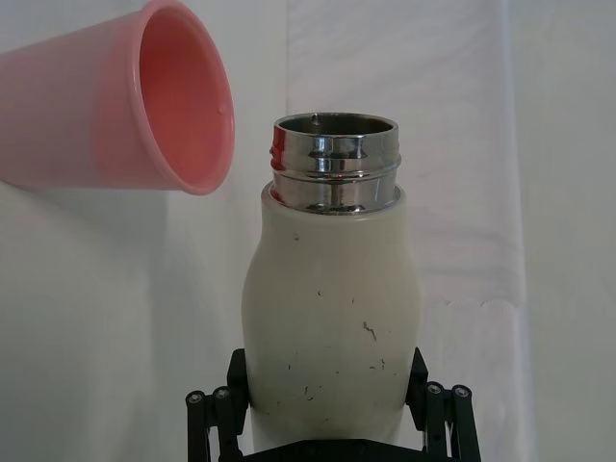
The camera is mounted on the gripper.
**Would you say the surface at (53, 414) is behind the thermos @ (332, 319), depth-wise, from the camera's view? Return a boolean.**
True

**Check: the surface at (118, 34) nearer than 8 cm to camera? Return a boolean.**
False

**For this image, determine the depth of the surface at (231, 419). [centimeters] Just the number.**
14.2

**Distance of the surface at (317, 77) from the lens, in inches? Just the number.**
21.0

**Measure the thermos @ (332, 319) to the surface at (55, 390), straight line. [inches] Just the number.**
5.1

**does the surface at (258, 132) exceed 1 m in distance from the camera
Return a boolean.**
False

